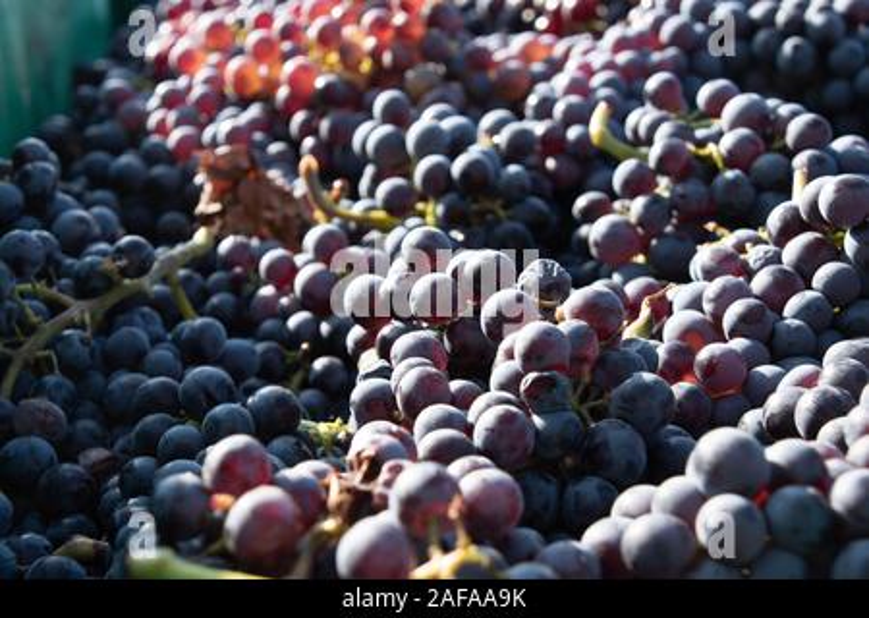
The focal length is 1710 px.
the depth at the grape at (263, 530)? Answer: Roughly 30.6 centimeters from the viewpoint.
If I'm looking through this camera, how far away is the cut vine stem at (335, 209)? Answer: It's roughly 47.2 centimeters from the lens.
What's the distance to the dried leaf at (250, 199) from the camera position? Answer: Roughly 49.3 centimeters.
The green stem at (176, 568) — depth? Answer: Around 29.8 centimeters.
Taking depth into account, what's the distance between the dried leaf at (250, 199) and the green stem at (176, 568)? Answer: I get 21.0 centimeters.
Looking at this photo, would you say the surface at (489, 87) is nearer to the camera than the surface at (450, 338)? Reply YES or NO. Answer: NO.
